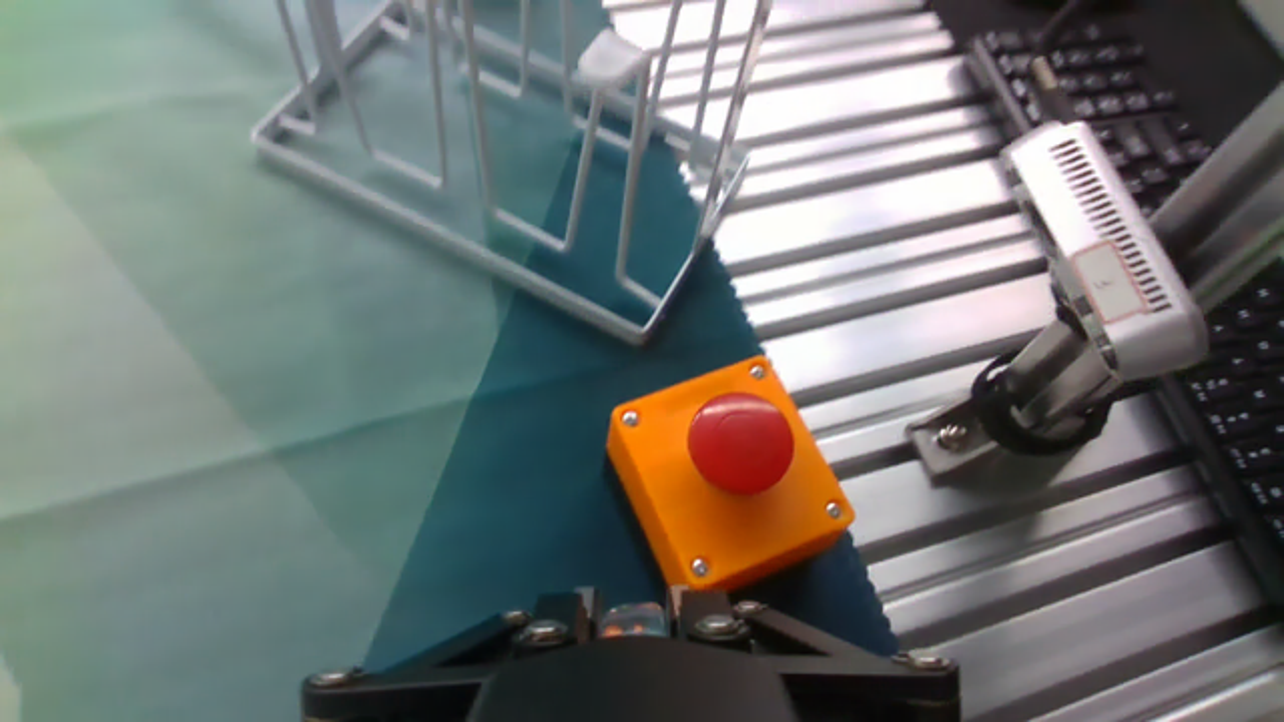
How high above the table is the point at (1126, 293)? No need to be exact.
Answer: 18 cm
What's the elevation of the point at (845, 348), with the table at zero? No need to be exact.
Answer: 0 cm
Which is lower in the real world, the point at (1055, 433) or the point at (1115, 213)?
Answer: the point at (1055, 433)
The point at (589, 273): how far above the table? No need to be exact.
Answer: 0 cm
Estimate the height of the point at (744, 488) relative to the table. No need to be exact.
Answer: 8 cm
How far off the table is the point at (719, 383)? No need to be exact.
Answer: 6 cm
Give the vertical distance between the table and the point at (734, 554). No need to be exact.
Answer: 6 cm
